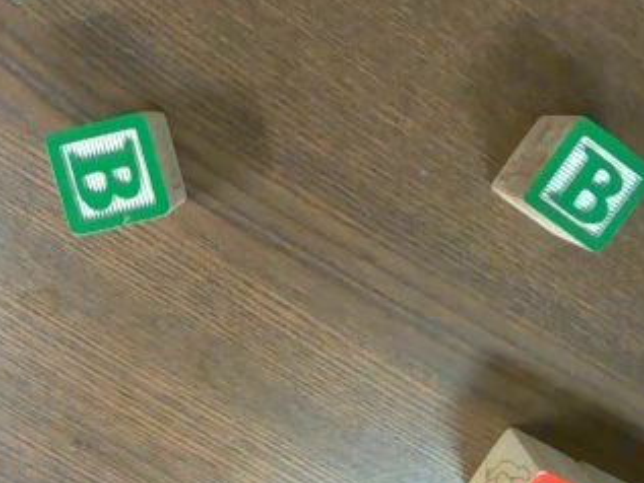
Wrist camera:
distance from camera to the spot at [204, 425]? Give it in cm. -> Roughly 23.3 cm from the viewpoint.
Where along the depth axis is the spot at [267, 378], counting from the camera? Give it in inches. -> I'd estimate 9.1 in.
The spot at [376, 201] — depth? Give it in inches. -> I'd say 8.7 in.
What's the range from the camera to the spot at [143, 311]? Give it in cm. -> Depth: 22.5 cm.
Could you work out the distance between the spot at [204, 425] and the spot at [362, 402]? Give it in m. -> It comes to 0.056 m.
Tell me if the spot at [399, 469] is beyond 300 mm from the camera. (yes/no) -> no
